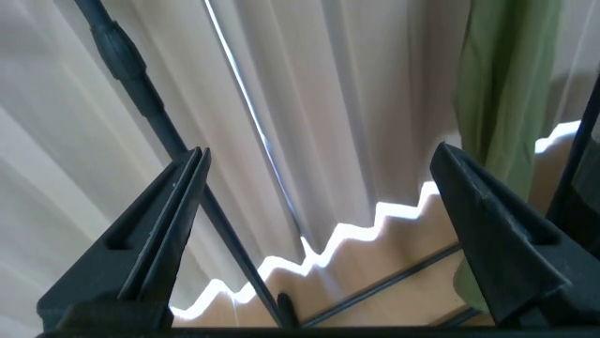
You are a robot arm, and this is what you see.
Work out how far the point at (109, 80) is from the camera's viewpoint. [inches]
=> Estimated at 19 in.
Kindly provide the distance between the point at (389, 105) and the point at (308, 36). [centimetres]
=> Best guess: 26 cm.
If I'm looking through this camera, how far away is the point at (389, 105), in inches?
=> Depth: 28 in.
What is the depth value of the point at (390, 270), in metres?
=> Looks like 0.87 m.
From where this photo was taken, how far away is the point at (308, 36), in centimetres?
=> 55 cm or so.
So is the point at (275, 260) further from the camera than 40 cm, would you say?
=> Yes.
